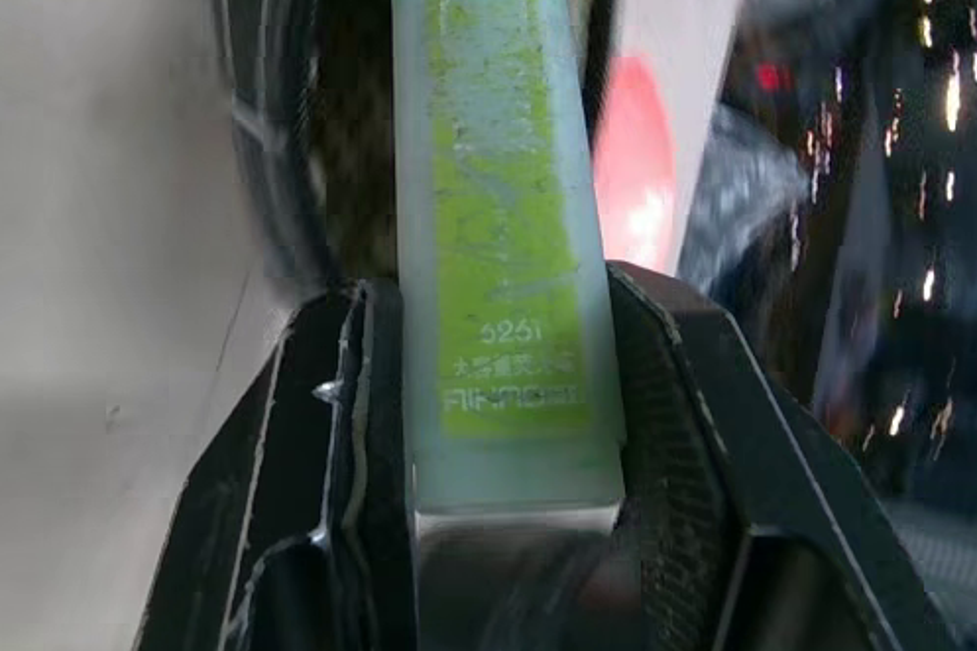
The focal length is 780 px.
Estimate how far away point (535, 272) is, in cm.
9.0
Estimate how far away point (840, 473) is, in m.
0.060
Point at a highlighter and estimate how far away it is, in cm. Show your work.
Pixel: (496, 156)
Edges: (395, 154), (587, 145)
Span in pixels = √((587 − 395)² + (154 − 145)²) = 192 px
Real span ≈ 2.5 cm
Distance from the camera = focal length × real span ÷ span in pixels = 780 × 2.5 ÷ 192 = 10.2 cm
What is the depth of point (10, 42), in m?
0.171
